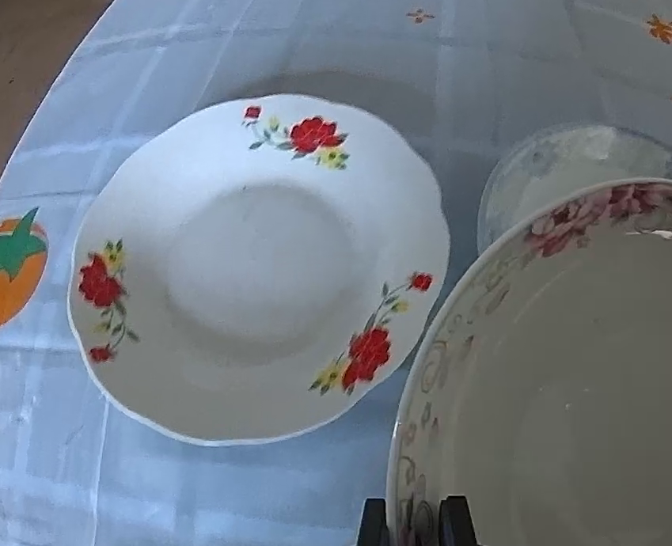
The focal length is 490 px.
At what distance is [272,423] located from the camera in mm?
180

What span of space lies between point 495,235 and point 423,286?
4.4 cm

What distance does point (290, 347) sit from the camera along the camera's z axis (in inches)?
8.54

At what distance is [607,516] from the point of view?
120 mm

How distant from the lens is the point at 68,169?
0.946ft

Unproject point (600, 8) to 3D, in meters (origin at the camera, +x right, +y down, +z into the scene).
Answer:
(0.219, -0.258, 0.350)

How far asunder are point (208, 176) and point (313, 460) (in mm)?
157

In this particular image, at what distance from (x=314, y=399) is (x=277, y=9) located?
0.31 m

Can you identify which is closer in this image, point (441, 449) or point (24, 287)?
point (441, 449)

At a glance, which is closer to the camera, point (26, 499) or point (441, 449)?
point (441, 449)

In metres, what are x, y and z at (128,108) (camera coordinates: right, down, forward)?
(-0.146, -0.121, 0.307)

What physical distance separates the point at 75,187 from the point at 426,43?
0.25m

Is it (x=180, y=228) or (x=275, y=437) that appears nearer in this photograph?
(x=275, y=437)

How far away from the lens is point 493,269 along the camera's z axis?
117 mm

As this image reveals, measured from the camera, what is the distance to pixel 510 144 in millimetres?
269

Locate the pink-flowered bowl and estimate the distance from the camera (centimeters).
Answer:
[628, 427], 12.7 centimeters

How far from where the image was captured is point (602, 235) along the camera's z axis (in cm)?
12.9

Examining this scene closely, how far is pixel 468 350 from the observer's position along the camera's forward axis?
0.404 ft
